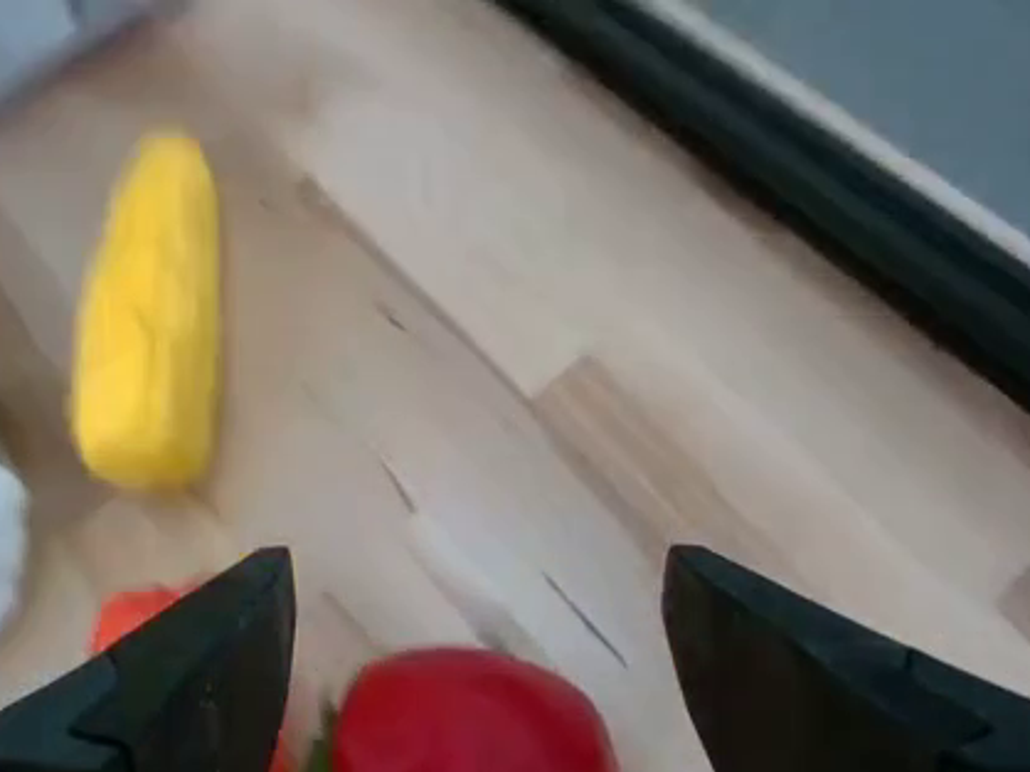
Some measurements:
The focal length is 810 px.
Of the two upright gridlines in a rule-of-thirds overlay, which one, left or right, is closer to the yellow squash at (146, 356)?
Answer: left
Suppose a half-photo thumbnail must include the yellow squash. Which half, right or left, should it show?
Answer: left
